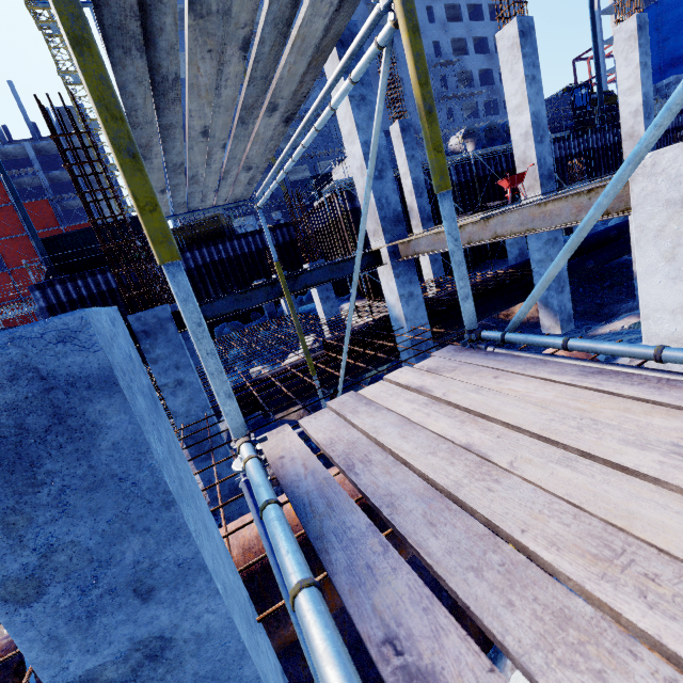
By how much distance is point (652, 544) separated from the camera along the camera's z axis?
701 millimetres

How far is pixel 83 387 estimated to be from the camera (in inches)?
45.9

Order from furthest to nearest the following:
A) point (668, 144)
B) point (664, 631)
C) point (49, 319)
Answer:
1. point (668, 144)
2. point (49, 319)
3. point (664, 631)

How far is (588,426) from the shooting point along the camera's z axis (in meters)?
1.10

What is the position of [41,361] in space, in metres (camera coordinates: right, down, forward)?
(-0.98, 0.06, 1.11)

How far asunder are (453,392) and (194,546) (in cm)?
127

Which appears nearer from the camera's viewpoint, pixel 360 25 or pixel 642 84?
pixel 642 84

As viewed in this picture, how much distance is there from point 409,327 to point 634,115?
10521mm

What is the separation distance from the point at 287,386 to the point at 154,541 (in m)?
7.67

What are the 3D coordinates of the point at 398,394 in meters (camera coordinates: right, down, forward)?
(0.29, 0.27, 1.74)

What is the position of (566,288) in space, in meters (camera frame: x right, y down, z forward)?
(6.43, -1.51, 9.78)

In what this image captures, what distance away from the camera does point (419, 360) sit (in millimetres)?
7922

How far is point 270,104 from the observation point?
257 cm

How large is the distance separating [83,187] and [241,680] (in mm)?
66944

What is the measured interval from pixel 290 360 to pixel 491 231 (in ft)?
35.0

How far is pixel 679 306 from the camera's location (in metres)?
3.29

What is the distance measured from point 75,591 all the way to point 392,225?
23.6ft

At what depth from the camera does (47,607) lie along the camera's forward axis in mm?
1188

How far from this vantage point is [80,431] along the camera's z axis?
1174 mm

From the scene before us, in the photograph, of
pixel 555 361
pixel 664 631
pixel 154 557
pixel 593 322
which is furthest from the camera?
pixel 593 322

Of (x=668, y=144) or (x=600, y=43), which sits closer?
(x=668, y=144)

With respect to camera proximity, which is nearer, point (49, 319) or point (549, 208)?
point (49, 319)

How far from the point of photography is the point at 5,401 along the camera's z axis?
3.56 feet
